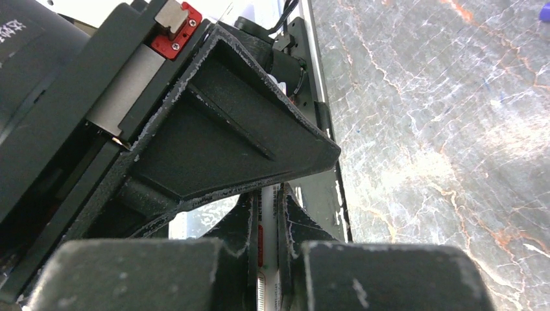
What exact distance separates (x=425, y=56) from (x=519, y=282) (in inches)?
8.01

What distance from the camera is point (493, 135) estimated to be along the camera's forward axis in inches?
8.69

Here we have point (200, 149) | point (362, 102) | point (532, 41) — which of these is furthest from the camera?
point (362, 102)

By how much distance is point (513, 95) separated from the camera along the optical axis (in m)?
0.21

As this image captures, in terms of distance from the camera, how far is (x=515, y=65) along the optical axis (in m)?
0.22

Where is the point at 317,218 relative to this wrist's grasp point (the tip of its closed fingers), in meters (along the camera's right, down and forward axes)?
(0.057, 0.062, 0.204)

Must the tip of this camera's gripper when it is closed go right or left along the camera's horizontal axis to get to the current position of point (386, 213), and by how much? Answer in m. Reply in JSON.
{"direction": "right", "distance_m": 0.116}

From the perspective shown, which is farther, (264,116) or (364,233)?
(364,233)

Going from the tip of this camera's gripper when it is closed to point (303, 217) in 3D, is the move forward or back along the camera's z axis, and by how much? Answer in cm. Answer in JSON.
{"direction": "back", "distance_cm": 5.3}

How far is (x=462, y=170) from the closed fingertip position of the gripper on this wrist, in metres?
0.18

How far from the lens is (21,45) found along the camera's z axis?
7.6cm

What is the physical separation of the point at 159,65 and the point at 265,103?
0.148 ft

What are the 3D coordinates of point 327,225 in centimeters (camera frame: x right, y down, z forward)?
(6.6, 8.3, 34.0)

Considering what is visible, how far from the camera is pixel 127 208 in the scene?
93 millimetres

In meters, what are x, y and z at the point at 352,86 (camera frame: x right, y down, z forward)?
(0.096, -0.085, 0.339)

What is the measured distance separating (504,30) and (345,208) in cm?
21.7

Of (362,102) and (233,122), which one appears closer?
(233,122)

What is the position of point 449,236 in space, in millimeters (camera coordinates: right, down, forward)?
(149, 68, 235)

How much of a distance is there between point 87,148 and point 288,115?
0.249ft

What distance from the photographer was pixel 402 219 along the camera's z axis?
0.27m

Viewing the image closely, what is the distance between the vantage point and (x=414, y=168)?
267 mm

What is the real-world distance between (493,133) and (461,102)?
0.04 metres

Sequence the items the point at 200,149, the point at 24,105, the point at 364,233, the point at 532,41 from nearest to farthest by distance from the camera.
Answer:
the point at 24,105 < the point at 200,149 < the point at 532,41 < the point at 364,233

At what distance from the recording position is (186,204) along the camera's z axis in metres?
0.10

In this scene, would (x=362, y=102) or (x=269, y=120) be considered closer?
(x=269, y=120)

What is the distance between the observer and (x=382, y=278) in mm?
32

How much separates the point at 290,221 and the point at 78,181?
64 millimetres
